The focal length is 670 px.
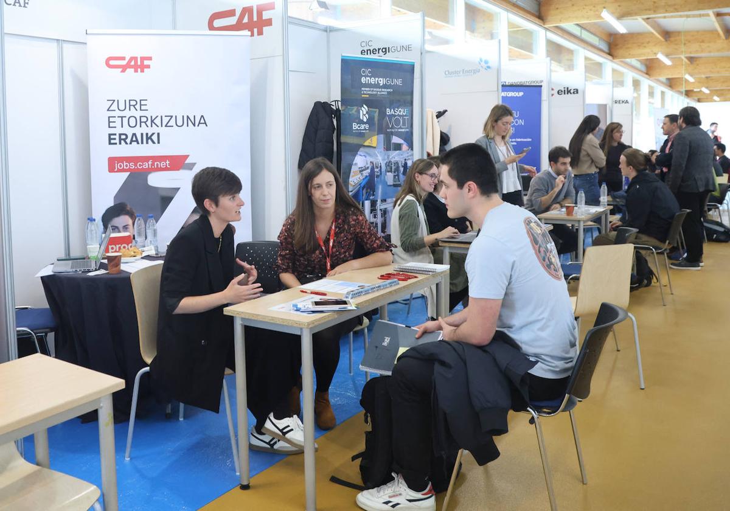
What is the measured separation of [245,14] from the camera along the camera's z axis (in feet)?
14.6

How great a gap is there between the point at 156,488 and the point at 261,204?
2501mm

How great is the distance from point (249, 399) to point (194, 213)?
178 cm

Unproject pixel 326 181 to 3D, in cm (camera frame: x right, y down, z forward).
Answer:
(-18, -34, 308)

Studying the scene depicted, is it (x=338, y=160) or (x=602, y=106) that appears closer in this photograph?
(x=338, y=160)

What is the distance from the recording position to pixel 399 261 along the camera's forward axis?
4.05 m

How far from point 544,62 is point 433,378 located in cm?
717

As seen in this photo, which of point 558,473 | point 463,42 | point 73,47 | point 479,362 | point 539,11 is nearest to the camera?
point 479,362

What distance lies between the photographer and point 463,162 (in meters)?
2.17

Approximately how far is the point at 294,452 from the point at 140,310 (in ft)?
2.77

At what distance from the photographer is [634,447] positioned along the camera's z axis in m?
2.73

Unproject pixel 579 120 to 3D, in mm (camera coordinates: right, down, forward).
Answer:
(3014, -1894, 9352)

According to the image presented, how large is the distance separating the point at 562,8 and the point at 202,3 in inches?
275

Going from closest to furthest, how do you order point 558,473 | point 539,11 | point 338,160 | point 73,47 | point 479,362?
point 479,362
point 558,473
point 73,47
point 338,160
point 539,11

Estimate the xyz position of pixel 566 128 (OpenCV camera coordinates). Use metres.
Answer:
(2.89, -1.82, 9.54)

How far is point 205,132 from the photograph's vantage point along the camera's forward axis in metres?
4.14

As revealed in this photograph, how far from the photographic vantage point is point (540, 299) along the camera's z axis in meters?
2.03

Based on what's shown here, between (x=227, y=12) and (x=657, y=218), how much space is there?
3.69 meters

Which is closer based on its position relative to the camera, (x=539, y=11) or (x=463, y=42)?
(x=463, y=42)

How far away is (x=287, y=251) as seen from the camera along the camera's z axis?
3.17 meters

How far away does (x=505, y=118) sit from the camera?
5457 mm

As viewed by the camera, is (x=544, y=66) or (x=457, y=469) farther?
(x=544, y=66)

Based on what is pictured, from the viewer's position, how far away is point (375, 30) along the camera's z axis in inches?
207
